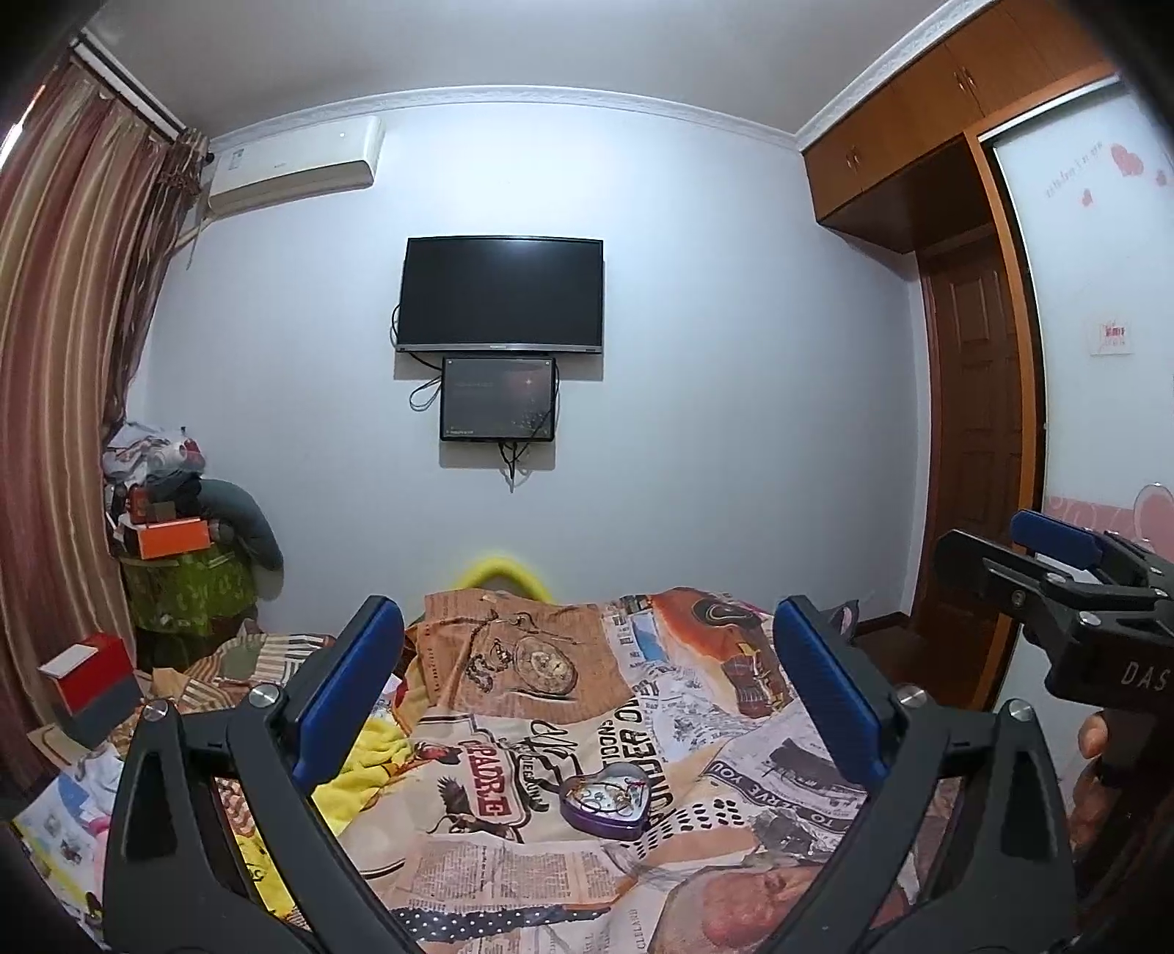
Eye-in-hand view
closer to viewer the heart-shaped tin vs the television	The heart-shaped tin.
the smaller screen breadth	0.39 m.
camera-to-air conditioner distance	1.22 m.
